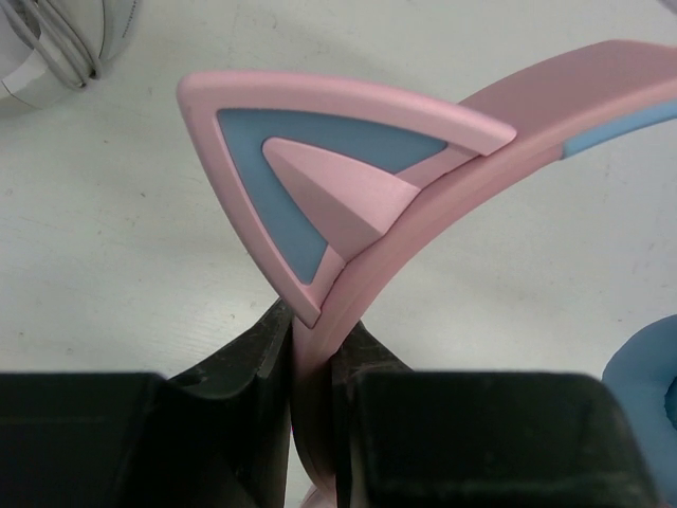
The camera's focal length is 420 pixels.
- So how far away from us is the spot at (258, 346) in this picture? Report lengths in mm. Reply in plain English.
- The estimated depth of the spot at (258, 346) from the camera is 95 millimetres.
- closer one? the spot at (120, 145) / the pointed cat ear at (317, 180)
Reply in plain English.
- Looking at the spot at (120, 145) and the pointed cat ear at (317, 180), what sits nearer the lens is the pointed cat ear at (317, 180).
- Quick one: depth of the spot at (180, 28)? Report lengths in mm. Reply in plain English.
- The z-distance from the camera to the spot at (180, 28) is 330 millimetres.
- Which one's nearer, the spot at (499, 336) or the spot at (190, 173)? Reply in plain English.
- For the spot at (499, 336) versus the spot at (190, 173), closer to the camera is the spot at (190, 173).
